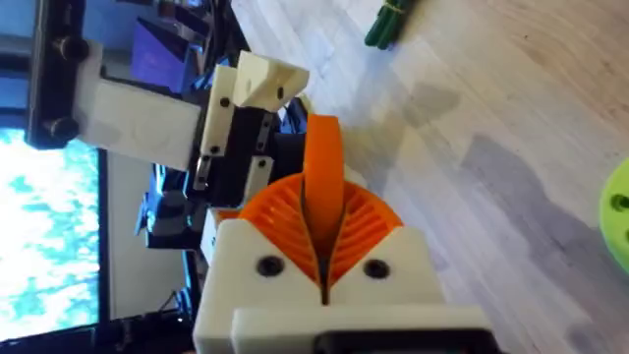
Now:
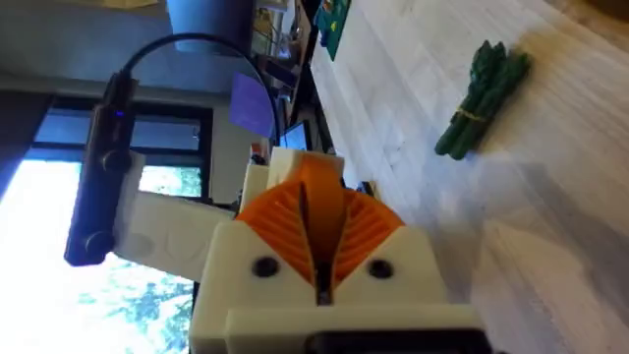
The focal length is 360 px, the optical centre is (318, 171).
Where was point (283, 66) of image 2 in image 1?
[193, 13]
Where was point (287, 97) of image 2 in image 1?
[198, 47]
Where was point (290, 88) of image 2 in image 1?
[202, 37]
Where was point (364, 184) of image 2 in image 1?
[296, 99]
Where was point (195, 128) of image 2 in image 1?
hidden
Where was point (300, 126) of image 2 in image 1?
[223, 62]
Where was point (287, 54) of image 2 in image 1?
[197, 2]
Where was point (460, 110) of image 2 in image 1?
[385, 4]
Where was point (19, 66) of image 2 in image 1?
out of view
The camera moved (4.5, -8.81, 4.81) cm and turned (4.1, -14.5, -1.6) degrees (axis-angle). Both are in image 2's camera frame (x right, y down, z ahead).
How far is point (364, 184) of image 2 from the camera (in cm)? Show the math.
Match in image 1: (296, 99)
Lens distortion: small
With the camera's turn undone = (296, 99) rotated by (-4.1, 14.5, 1.6) degrees = (389, 125)
Parallax in y = 125 − 184 = -59 px
Pixels from centre = 125 − 171 = -46 px
Depth = (focal length × move down − pixels from centre × move ahead) / parallax = (360 × (-8.81) − (-46) × 4.81) / (-59) = (-3171.6 − (-221.26)) / (-59) = -2950.34 / (-59) = 50.0 cm
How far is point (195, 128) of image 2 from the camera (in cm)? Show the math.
Match in image 1: hidden, so can't triangulate
Depth ≈ 329.7 cm
